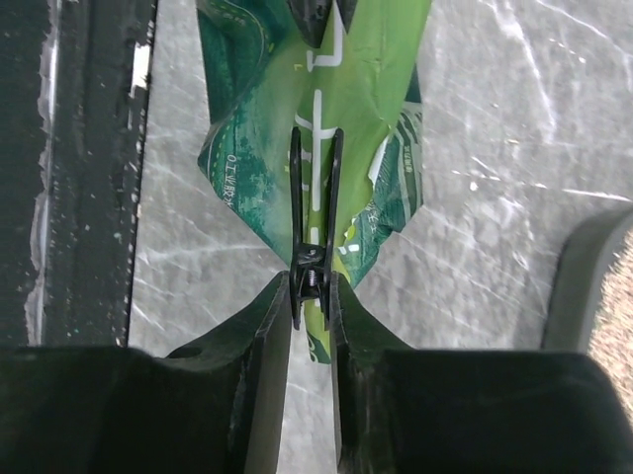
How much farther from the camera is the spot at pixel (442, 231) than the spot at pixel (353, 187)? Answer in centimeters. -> 15
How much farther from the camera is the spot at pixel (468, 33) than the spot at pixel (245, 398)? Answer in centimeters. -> 21
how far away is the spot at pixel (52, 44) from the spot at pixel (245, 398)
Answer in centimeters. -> 31
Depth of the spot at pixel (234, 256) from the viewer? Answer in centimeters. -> 30
